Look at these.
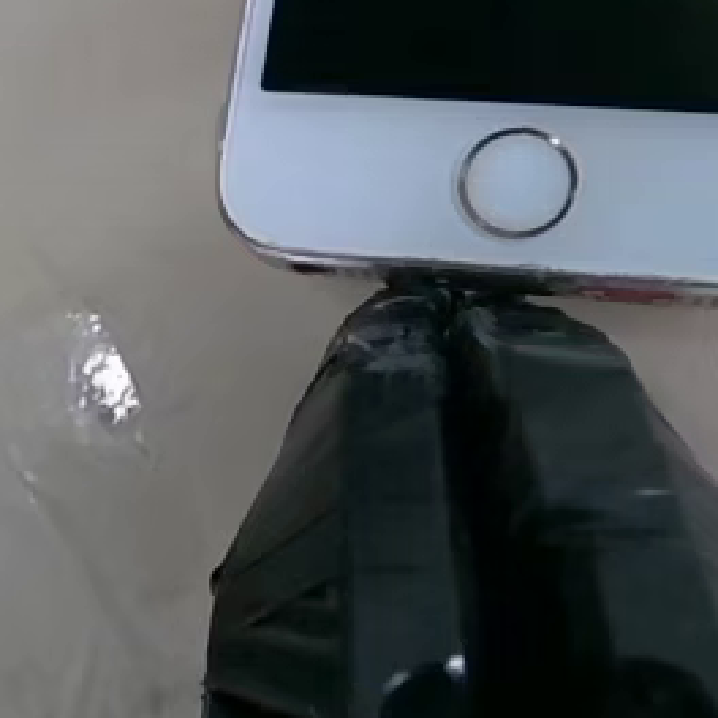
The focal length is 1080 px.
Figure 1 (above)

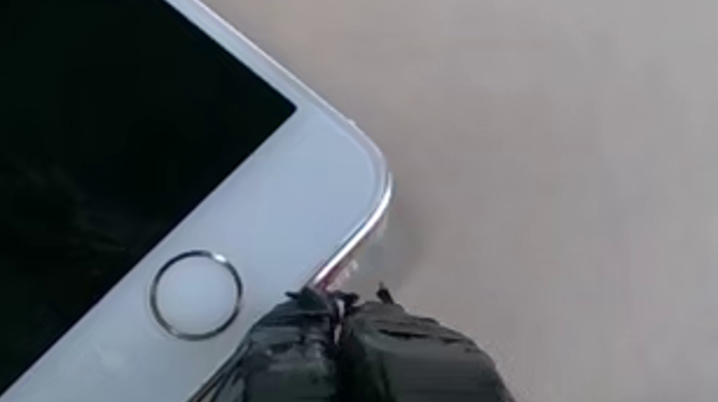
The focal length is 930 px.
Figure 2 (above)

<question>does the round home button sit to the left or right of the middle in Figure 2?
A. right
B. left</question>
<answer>B. left</answer>
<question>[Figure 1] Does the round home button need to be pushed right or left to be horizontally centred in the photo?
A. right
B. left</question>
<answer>B. left</answer>
